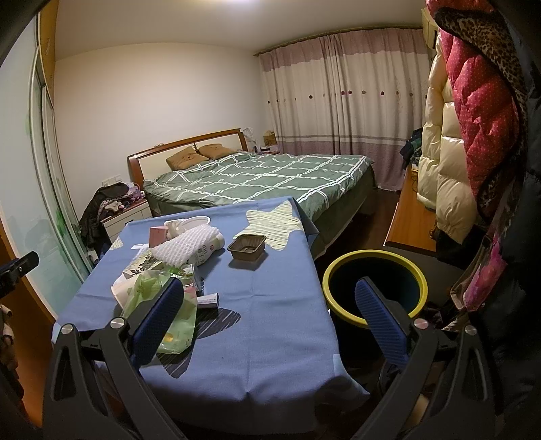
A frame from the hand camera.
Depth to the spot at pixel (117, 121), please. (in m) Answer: ~1.80 metres.
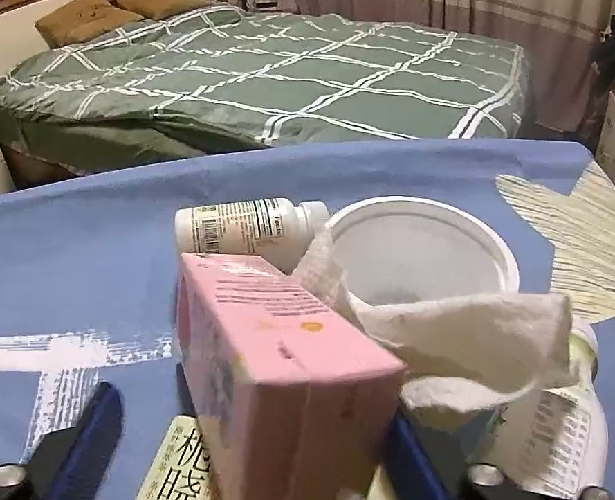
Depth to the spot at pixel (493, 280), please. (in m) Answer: ~0.19 metres.
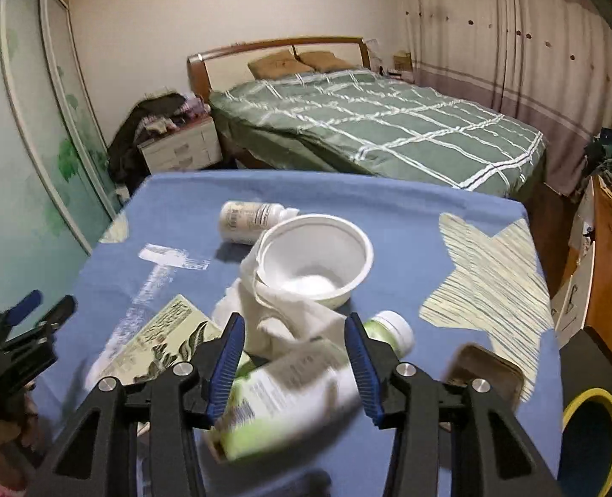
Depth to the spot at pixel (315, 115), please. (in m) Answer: ~1.16 metres.
